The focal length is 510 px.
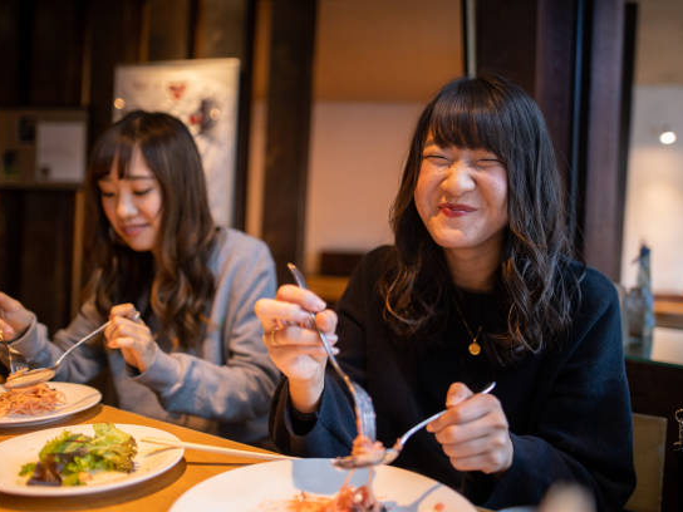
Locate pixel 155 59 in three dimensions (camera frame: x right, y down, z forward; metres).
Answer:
(-1.08, -1.14, 2.97)

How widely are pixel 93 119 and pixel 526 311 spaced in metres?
2.87

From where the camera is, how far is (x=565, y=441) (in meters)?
0.95

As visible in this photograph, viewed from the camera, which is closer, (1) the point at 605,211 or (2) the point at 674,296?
(1) the point at 605,211

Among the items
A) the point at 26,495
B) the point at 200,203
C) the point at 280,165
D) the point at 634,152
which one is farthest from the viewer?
the point at 634,152

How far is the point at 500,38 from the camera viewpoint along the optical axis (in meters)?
1.81

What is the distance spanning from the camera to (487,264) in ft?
3.87

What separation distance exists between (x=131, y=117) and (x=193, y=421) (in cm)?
95

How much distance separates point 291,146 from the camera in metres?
2.84

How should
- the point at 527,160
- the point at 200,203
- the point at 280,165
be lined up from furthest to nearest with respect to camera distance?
the point at 280,165 > the point at 200,203 > the point at 527,160

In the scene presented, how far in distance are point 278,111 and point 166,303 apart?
160 centimetres

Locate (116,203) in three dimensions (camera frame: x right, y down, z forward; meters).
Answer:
(-0.67, -0.16, 1.53)

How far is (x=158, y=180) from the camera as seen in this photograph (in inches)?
60.8

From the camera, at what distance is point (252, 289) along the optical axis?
158 centimetres

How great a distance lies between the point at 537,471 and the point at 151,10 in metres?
3.16

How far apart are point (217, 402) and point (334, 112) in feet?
27.4

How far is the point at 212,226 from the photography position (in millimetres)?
1684

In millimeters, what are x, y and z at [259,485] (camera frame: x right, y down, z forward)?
(-120, 334, 749)

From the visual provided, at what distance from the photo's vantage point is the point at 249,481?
2.47ft

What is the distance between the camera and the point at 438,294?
1.21 meters

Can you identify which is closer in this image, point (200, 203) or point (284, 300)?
point (284, 300)

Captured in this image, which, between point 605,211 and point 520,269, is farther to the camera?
point 605,211

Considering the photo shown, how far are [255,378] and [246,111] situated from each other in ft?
5.93
